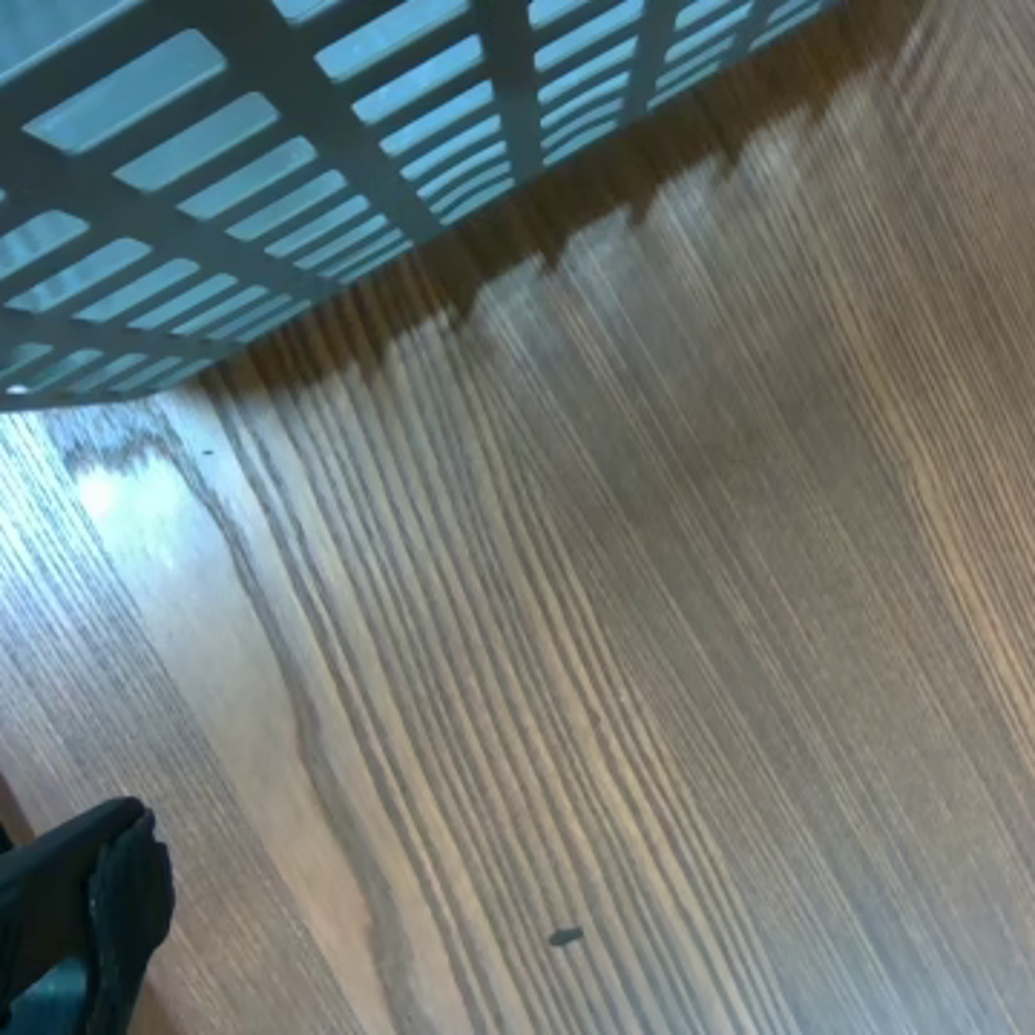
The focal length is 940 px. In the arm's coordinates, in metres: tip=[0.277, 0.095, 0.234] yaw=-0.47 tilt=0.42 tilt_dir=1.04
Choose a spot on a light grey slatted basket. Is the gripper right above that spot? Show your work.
Light grey slatted basket: pixel (47, 188)
Where the gripper would land: (613, 590)
Offset right in the image ≈ -0.085 m
Offset up in the image ≈ 0.080 m
Image right, in the arm's axes = (cos(yaw), sin(yaw)) = (cos(-0.47), sin(-0.47)) = (0.892, -0.453)
Image up, in the arm's axes = (-sin(yaw), cos(yaw)) = (0.453, 0.892)
Move = offset right × image right + offset up × image up = -0.085 × (0.892, -0.453) + 0.080 × (0.453, 0.892) = (-0.040, 0.110) m
New position = tip + move = (0.277, 0.095) + (-0.040, 0.110) = (0.237, 0.205) m
Length of the move = √((-0.040)² + 0.110²) = 0.117 m
Lined up (within 0.02 m)? 0.117 ≥ 0.02, so no
